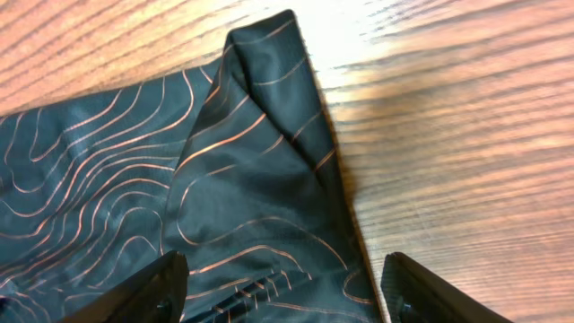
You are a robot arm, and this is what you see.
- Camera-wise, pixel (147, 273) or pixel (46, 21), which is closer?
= pixel (147, 273)
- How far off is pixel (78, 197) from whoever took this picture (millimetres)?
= 192
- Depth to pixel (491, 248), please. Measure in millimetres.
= 153
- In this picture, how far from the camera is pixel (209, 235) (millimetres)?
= 160
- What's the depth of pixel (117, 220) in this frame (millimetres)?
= 194
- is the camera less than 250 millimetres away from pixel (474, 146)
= Yes.
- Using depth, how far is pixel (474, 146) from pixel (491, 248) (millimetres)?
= 57
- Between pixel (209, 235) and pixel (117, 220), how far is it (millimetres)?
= 79
